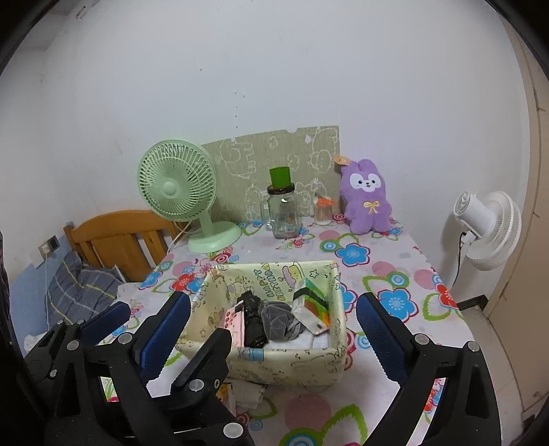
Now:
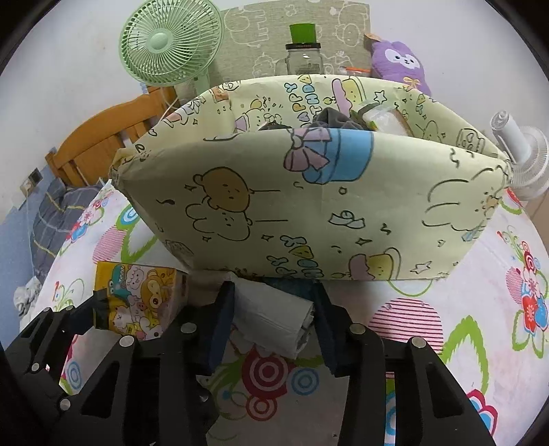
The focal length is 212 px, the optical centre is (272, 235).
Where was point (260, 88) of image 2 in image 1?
[239, 272]
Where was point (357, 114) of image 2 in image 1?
[292, 296]
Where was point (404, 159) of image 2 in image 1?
[275, 359]
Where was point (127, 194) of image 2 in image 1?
[182, 351]
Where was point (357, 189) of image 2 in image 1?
[263, 363]
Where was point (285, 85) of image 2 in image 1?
[254, 271]
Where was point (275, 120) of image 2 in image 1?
[250, 289]
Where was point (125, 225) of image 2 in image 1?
hidden
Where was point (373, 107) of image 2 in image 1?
[299, 296]
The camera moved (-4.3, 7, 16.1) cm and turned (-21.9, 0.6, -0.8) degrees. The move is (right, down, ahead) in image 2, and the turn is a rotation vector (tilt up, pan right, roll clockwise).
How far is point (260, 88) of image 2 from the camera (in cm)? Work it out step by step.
Same point in image 1: (239, 272)
Lens distortion: too large to triangulate
Estimated depth ≈ 16.6 cm
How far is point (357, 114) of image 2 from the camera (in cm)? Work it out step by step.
Same point in image 1: (292, 296)
Lens distortion: too large to triangulate
Estimated depth ≈ 13.9 cm
